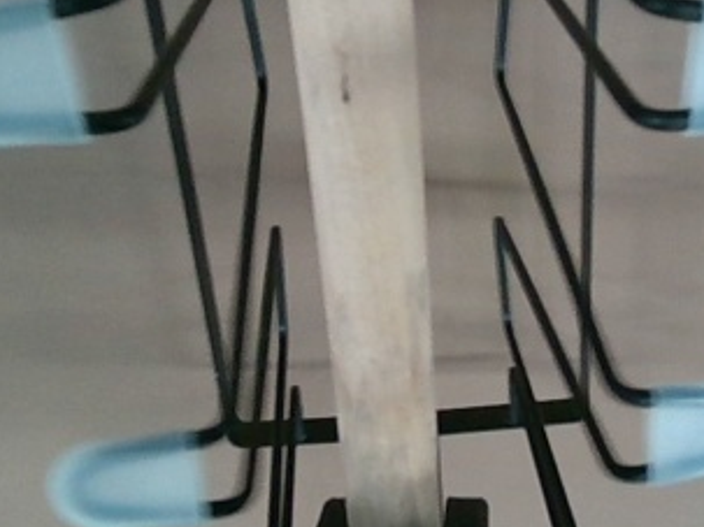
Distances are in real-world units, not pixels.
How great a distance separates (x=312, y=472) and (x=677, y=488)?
165 millimetres

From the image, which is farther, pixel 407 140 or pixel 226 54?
pixel 226 54

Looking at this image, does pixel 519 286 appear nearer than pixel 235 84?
No

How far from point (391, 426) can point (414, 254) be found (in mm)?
26

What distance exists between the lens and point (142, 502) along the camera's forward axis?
0.555 ft

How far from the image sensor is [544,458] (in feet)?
0.83

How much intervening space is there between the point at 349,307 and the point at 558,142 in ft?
0.75

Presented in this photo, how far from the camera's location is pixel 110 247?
1.218ft

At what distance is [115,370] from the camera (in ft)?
1.31

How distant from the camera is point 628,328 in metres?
0.36

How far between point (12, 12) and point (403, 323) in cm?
6.4

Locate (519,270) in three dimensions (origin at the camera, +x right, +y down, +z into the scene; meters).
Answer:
(0.066, 0.003, 0.350)

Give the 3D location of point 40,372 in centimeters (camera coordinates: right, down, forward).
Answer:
(-13.1, 4.6, 40.5)

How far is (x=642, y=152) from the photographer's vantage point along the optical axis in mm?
327

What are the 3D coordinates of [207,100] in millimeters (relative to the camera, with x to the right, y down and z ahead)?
(-52, -60, 337)

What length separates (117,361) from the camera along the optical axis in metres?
0.40

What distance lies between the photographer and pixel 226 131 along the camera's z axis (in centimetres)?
34.1

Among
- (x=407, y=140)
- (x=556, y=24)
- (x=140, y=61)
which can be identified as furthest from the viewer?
(x=140, y=61)

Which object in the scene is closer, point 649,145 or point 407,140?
point 407,140

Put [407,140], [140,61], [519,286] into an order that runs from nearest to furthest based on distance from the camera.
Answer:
[407,140] < [140,61] < [519,286]

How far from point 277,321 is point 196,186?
2.53 inches

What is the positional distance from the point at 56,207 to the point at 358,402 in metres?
0.27

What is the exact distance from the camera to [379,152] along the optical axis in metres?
0.11
